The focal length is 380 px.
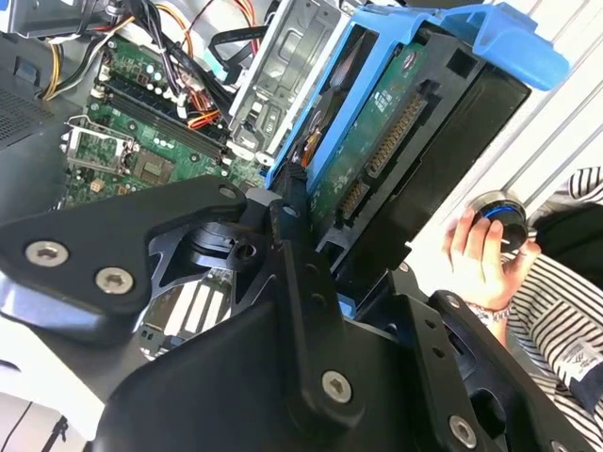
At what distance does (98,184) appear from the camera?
0.45 meters

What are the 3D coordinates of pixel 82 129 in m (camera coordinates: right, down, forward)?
(-0.234, -0.102, 0.399)

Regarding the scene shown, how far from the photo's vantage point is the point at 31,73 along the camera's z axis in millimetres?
401

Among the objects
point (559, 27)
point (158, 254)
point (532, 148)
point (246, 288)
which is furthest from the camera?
point (532, 148)

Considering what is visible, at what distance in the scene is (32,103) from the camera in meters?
0.38

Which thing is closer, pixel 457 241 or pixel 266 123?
pixel 266 123

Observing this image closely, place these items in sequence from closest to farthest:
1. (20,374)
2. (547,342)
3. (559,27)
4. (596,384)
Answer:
(20,374), (559,27), (596,384), (547,342)

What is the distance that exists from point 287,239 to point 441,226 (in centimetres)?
43.7

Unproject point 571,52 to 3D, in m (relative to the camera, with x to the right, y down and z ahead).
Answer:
(0.282, -0.179, 0.384)

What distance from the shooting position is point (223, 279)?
1.760ft

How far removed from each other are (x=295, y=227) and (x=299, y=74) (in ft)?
0.58

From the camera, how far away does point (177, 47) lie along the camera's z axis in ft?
1.09

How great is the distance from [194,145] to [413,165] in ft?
1.17

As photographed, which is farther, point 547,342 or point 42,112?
point 547,342

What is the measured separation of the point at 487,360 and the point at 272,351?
6.2cm

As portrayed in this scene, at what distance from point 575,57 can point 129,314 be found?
491 mm

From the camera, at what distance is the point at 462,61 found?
92mm

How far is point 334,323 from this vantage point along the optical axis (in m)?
0.08

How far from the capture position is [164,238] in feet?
0.29

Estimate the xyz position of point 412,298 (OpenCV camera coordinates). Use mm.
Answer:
(30, 20, 100)

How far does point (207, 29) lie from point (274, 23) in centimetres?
17.1

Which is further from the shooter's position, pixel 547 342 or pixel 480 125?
pixel 547 342

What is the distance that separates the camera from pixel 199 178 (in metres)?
0.11
